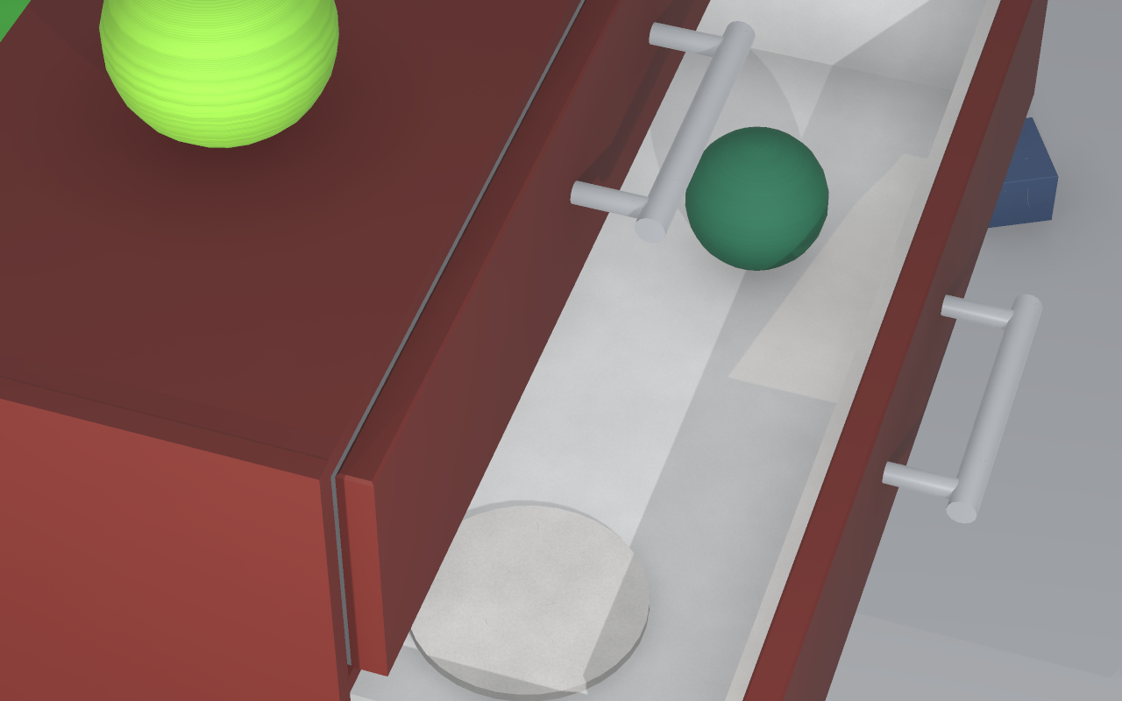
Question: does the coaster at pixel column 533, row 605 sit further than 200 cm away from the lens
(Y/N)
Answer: N.

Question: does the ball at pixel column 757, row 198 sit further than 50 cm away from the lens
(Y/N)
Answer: Y.

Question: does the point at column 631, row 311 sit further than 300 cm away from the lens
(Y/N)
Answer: N.

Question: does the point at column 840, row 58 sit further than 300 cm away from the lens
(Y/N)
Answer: N.

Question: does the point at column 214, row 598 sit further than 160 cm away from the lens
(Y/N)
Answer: N.

